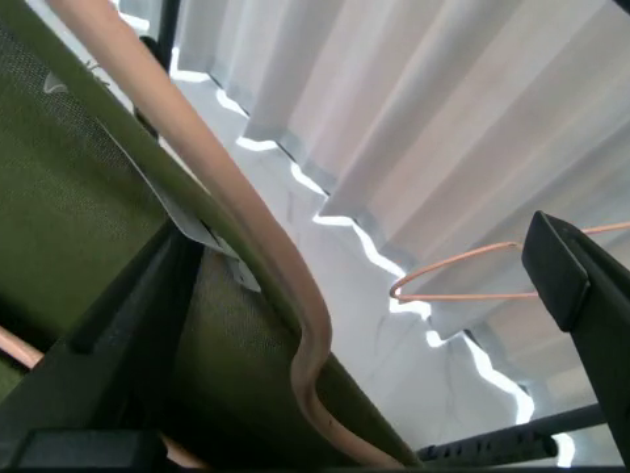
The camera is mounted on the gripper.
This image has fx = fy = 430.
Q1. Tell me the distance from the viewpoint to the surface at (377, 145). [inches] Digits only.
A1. 50.4

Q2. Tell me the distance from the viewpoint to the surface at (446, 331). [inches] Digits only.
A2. 54.5

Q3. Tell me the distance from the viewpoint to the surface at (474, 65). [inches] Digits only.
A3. 40.2

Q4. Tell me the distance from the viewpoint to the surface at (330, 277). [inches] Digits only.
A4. 54.9

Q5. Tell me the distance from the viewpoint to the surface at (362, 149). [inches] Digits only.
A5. 51.5

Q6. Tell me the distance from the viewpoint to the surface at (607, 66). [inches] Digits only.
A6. 32.7

